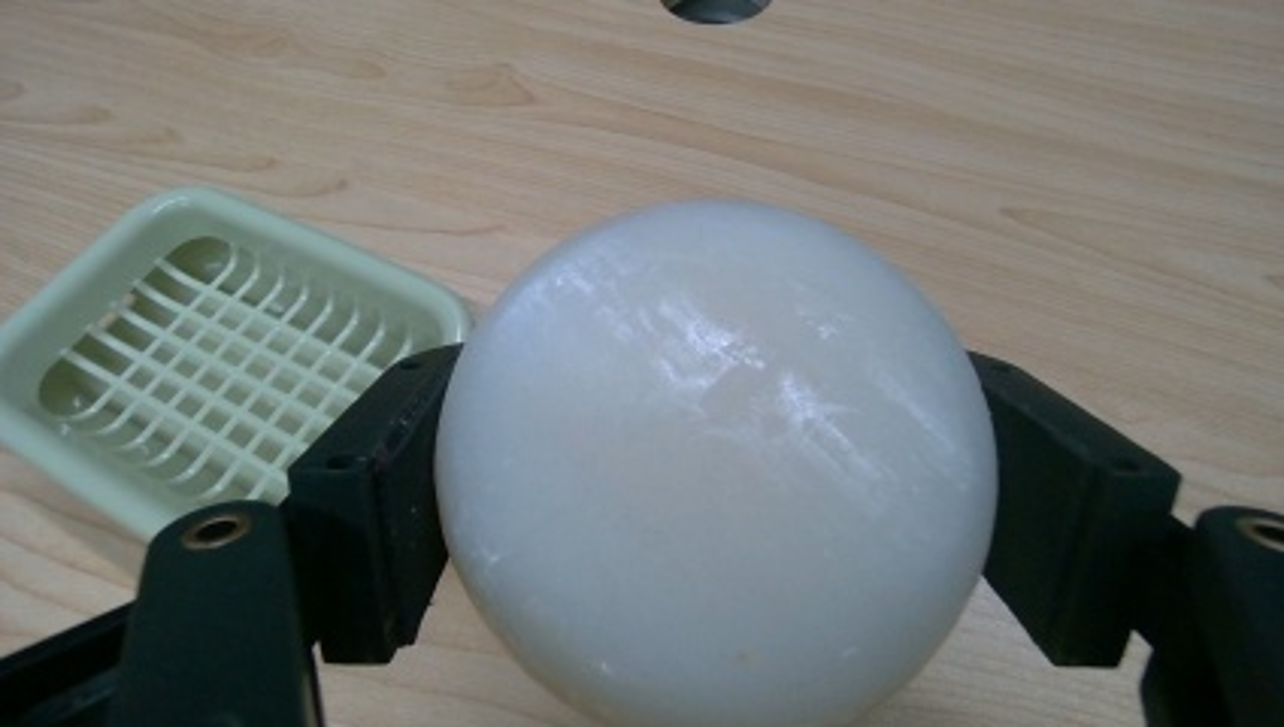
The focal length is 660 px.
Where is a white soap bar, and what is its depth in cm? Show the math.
Pixel: (716, 440)
Opposite edges: (437, 463), (994, 463)
Size in the image = 994 - 437 = 557 px
Actual size ~ 6.2 cm
Depth = focal length * actual size / size in the image = 660 * 6.2 / 557 = 7.3 cm
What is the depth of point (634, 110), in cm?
24.8
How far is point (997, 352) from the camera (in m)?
0.19
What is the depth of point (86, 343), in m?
0.18
